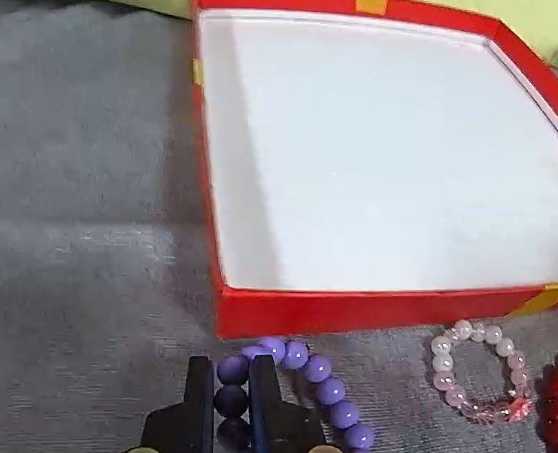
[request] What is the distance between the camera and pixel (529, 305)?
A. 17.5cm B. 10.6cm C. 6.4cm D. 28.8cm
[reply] A. 17.5cm
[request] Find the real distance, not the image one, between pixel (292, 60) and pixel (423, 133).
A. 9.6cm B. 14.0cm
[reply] A. 9.6cm
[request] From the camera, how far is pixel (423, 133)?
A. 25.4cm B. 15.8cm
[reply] A. 25.4cm
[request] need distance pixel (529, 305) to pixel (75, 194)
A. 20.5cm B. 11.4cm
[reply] A. 20.5cm
